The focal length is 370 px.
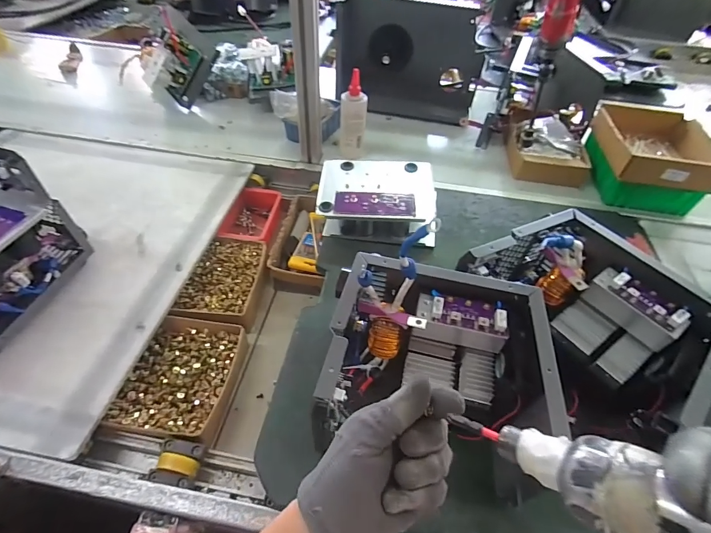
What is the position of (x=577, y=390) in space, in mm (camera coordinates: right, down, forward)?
(281, 157, 468)

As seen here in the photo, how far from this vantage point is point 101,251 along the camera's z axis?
618 mm

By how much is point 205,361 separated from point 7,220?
1.067ft

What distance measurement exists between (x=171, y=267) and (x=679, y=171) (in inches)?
34.81

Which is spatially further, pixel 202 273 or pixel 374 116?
pixel 374 116

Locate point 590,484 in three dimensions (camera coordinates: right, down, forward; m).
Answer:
(0.104, 0.097, 0.164)

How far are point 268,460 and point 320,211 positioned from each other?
37.4 centimetres

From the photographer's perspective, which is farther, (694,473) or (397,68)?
(397,68)

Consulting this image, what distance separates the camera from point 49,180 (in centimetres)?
70.7

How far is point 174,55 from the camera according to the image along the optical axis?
2.915ft

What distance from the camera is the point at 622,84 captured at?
3.456ft

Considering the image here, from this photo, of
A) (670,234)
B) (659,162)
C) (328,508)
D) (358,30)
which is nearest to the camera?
(328,508)

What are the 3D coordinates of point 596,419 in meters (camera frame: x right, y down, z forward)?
(0.291, 0.185, 0.446)

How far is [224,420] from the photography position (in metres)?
0.531

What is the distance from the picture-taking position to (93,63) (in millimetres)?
1105

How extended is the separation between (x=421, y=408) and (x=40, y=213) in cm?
57.2

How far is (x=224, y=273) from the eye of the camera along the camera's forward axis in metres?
0.653

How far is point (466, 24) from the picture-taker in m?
0.843

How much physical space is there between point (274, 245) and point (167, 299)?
199mm

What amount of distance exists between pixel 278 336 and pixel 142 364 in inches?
8.02

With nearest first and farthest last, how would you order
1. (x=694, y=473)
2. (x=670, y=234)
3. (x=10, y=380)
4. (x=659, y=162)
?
(x=694, y=473) → (x=10, y=380) → (x=659, y=162) → (x=670, y=234)

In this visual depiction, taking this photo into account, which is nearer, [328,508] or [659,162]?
[328,508]

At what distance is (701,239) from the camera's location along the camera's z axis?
71.6cm
